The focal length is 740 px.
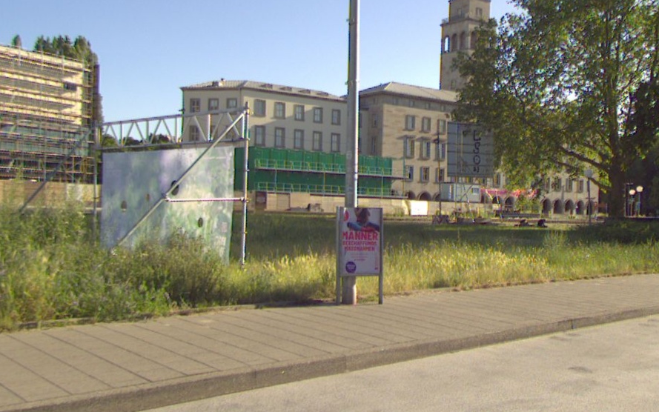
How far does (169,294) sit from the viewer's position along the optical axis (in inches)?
348

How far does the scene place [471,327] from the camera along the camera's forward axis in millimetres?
8120

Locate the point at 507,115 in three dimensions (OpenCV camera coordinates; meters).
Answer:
(11.78, -5.79, 48.26)

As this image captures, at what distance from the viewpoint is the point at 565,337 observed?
335 inches

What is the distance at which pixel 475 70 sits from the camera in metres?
47.9

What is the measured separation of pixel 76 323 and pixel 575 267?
1050 cm

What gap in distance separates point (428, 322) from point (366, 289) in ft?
7.28

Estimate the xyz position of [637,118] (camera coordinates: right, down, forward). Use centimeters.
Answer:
(1723, -468, 4036)

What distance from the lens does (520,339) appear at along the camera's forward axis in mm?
8306

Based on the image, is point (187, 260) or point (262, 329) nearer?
point (262, 329)

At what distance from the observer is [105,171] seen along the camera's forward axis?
51.4 feet

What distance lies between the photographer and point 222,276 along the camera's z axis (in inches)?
380

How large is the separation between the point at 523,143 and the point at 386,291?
49.2m

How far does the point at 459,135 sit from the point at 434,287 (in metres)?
39.4

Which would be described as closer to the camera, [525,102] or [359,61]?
[359,61]

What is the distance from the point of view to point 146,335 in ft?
22.7

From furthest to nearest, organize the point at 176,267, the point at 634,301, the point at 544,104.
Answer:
1. the point at 544,104
2. the point at 634,301
3. the point at 176,267

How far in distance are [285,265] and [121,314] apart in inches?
197

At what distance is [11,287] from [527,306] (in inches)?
248

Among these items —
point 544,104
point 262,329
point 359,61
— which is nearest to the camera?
point 262,329

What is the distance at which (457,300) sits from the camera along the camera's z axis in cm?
1006

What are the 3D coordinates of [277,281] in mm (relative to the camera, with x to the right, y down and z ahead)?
(-695, 992, 10056)

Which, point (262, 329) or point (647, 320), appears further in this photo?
point (647, 320)
